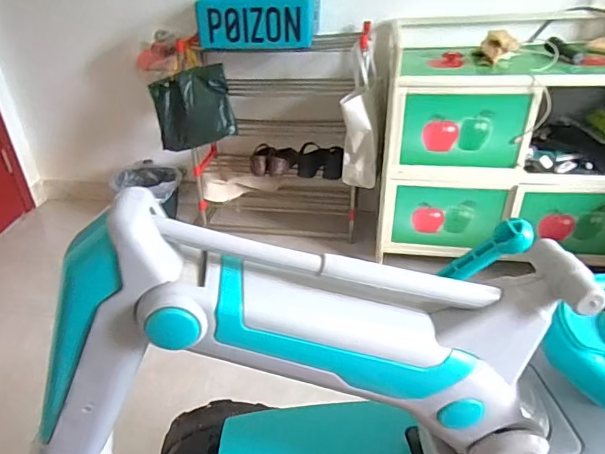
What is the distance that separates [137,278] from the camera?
0.870 ft

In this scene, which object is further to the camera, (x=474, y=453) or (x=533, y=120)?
(x=533, y=120)

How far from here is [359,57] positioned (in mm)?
1477

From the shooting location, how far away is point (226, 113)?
154.2 cm

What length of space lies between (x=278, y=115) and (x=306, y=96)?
117mm

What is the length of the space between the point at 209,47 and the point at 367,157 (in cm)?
59.9

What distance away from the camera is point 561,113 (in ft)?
5.27

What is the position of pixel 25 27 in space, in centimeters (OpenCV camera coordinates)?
(-104.9, -75.2, 179.1)

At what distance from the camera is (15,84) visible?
1857 millimetres

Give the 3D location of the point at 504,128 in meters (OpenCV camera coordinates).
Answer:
(0.533, -0.259, 1.383)

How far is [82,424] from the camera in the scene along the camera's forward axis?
323 mm

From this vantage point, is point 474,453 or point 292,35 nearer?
point 474,453

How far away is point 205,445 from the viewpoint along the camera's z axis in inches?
18.53

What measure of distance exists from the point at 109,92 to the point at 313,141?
832 millimetres

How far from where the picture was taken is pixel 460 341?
0.32 meters

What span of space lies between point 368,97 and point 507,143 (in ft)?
1.29

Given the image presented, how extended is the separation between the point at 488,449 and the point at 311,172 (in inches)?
53.95

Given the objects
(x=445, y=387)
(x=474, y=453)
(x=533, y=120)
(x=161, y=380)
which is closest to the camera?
(x=445, y=387)

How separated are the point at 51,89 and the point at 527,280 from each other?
79.17 inches

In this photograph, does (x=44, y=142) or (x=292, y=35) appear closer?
(x=292, y=35)

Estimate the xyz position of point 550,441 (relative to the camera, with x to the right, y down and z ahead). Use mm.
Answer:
(182, 160, 373)

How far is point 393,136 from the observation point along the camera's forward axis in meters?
1.44

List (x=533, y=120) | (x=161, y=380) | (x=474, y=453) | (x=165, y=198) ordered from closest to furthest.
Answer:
1. (x=474, y=453)
2. (x=161, y=380)
3. (x=533, y=120)
4. (x=165, y=198)
